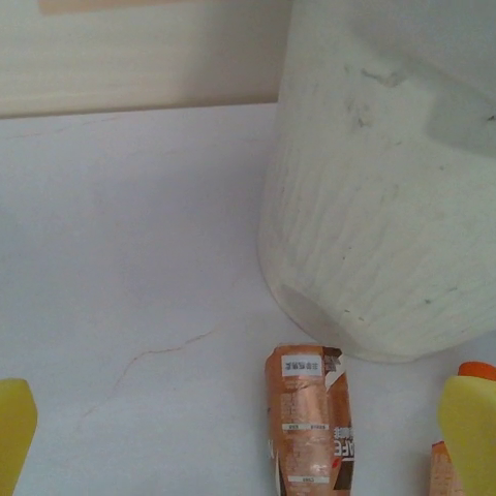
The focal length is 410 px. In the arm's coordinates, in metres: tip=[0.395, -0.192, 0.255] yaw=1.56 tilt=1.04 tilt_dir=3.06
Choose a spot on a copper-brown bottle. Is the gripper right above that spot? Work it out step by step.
Copper-brown bottle: at (310, 424)
Spot straight below the gripper: (199, 476)
Offset right in the image ≈ 0.070 m
Offset up in the image ≈ 0.027 m
Image right, in the arm's axes = (cos(yaw), sin(yaw)) = (cos(1.56), sin(1.56)) = (0.011, 1.000)
Image up, in the arm's axes = (-sin(yaw), cos(yaw)) = (-1.000, 0.011)
Move = offset right × image right + offset up × image up = 0.070 × (0.011, 1.000) + 0.027 × (-1.000, 0.011) = (-0.026, 0.070) m
Target = tip + move = (0.395, -0.192) + (-0.026, 0.070) = (0.369, -0.122) m
Length of the move = √((-0.026)² + 0.070²) = 0.075 m
Lined up (within 0.02 m)? 0.075 ≥ 0.02, so no
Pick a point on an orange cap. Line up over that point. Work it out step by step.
Orange cap: at (479, 369)
Spot straight below the gripper: (199, 476)
Offset right in the image ≈ 0.213 m
Offset up in the image ≈ 0.070 m
Image right, in the arm's axes = (cos(yaw), sin(yaw)) = (cos(1.56), sin(1.56)) = (0.011, 1.000)
Image up, in the arm's axes = (-sin(yaw), cos(yaw)) = (-1.000, 0.011)
Move = offset right × image right + offset up × image up = 0.213 × (0.011, 1.000) + 0.070 × (-1.000, 0.011) = (-0.068, 0.214) m
Target = tip + move = (0.395, -0.192) + (-0.068, 0.214) = (0.327, 0.022) m
Length of the move = √((-0.068)² + 0.214²) = 0.225 m
Lined up before the move (within 0.02 m)? 0.225 ≥ 0.02, so no
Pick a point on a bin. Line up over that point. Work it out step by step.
Bin: at (395, 207)
Spot straight below the gripper: (199, 476)
Offset right in the image ≈ 0.078 m
Offset up in the image ≈ 0.094 m
Image right, in the arm's axes = (cos(yaw), sin(yaw)) = (cos(1.56), sin(1.56)) = (0.011, 1.000)
Image up, in the arm's axes = (-sin(yaw), cos(yaw)) = (-1.000, 0.011)
Move = offset right × image right + offset up × image up = 0.078 × (0.011, 1.000) + 0.094 × (-1.000, 0.011) = (-0.093, 0.079) m
Target = tip + move = (0.395, -0.192) + (-0.093, 0.079) = (0.302, -0.113) m
Length of the move = √((-0.093)² + 0.079²) = 0.122 m
Lined up before the move (within 0.02 m)? 0.122 ≥ 0.02, so no
